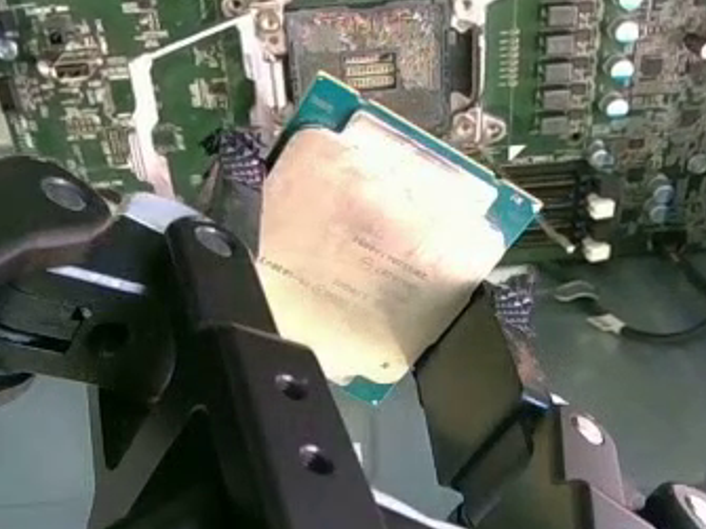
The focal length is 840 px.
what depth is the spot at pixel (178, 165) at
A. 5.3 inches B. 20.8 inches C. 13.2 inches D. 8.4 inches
C
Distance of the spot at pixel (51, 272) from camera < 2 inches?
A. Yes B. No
B
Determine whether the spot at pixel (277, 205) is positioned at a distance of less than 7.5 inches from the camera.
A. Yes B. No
A
